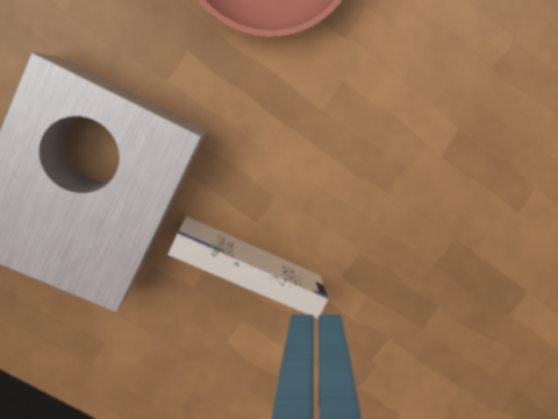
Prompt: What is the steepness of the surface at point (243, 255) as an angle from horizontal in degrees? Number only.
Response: 90

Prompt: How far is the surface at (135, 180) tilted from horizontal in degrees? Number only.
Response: 0

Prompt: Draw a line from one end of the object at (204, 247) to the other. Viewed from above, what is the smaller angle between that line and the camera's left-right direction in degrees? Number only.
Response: 26

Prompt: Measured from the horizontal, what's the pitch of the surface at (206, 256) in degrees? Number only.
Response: 0

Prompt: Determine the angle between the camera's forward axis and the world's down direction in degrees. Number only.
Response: 13

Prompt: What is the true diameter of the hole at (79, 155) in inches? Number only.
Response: 2

